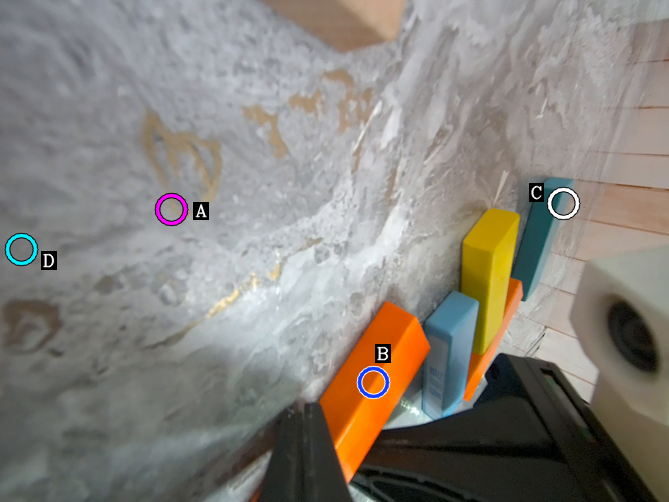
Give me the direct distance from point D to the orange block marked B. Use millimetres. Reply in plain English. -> About 97 mm apart.
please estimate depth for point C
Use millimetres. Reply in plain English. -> Roughly 227 mm.
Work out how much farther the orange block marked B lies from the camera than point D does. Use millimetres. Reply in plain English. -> My estimate is 65 mm.
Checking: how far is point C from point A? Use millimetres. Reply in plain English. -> Close to 266 mm.
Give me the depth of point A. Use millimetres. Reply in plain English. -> It's roughly 48 mm from the lens.
